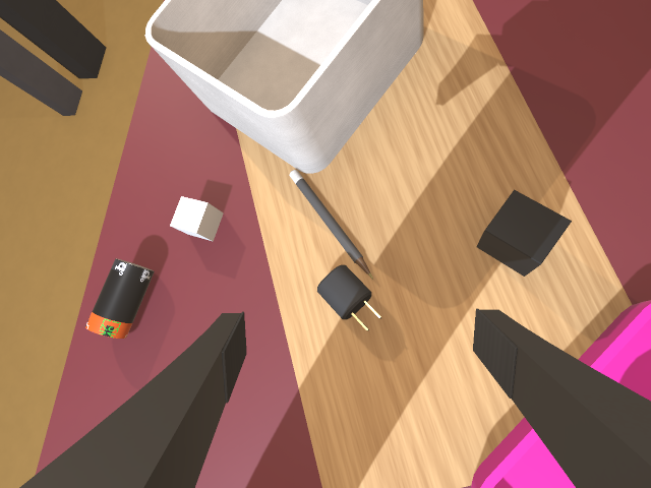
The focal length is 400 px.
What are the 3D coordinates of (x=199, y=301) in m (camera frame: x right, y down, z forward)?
(-0.108, 0.049, 0.341)

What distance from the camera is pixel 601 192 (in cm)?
28.6

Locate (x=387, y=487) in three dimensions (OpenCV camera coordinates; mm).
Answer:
(42, 167, 272)

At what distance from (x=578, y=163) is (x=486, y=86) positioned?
0.308ft

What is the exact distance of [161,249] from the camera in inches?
14.31

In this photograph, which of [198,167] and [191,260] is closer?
[191,260]

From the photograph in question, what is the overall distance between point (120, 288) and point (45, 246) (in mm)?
1432

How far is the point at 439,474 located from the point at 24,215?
5.860ft

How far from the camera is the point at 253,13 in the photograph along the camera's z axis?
0.380m

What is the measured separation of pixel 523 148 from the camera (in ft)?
1.005

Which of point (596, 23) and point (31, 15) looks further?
point (31, 15)

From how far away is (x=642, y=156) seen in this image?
285 millimetres

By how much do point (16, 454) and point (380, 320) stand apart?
1559 millimetres

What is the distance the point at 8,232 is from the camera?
1.527 metres

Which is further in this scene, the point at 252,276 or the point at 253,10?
the point at 253,10

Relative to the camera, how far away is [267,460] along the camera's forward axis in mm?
296

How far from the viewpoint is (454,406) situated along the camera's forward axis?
0.274 meters

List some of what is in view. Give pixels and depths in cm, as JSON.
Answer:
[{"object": "battery", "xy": [119, 299], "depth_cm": 32.6}, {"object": "charger", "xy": [345, 293], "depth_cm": 28.5}, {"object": "pen", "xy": [330, 221], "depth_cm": 32.1}, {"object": "block", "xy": [522, 233], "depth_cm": 24.8}, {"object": "bin", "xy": [284, 61], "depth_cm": 37.8}]
